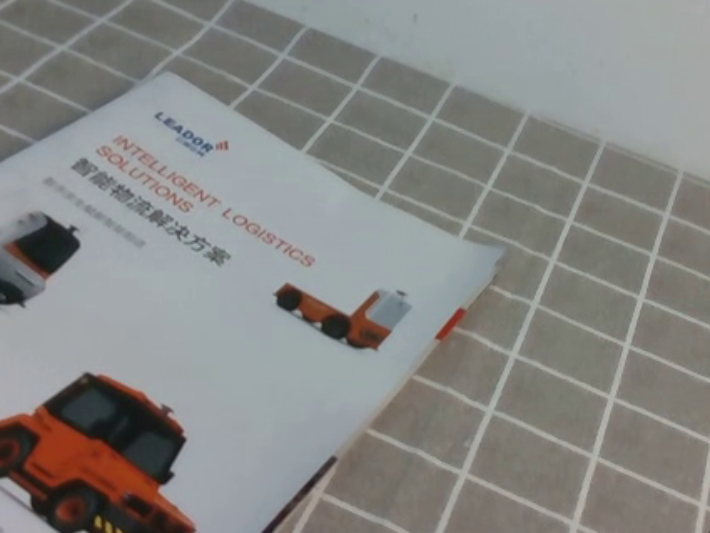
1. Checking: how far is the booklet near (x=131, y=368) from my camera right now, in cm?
40.1 centimeters
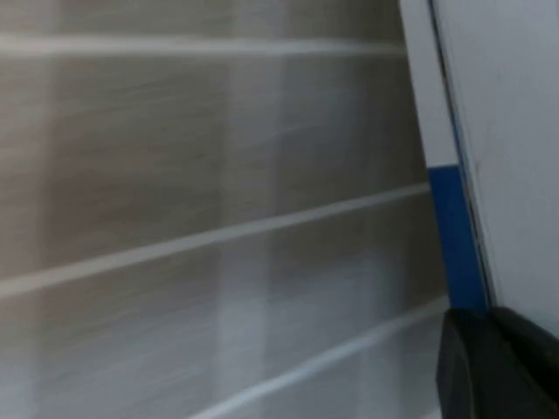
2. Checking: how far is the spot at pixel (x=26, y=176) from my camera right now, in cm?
11.2 centimeters
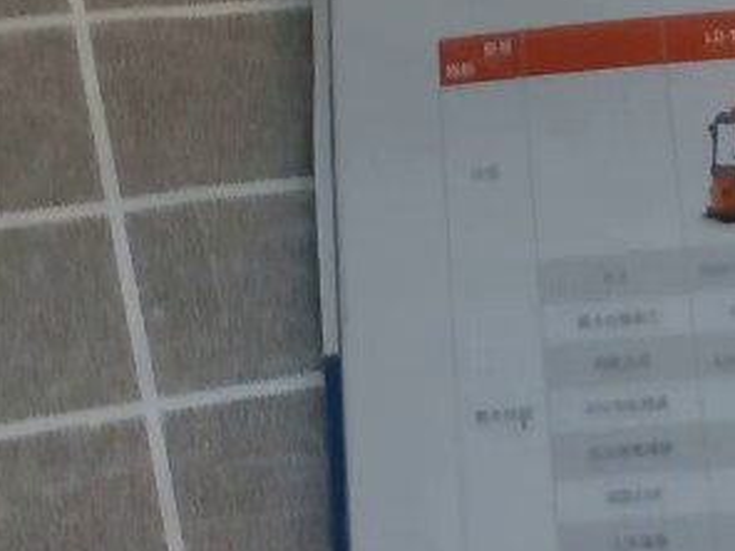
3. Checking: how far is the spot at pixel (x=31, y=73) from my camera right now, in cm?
33.1 centimeters
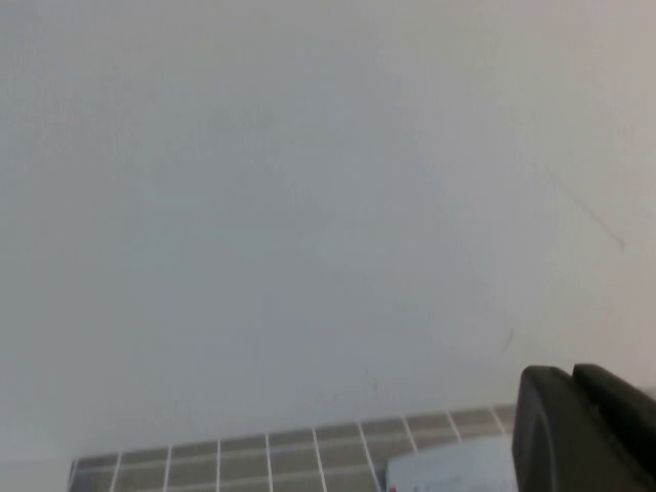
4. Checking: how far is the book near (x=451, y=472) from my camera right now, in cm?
61.2 centimeters
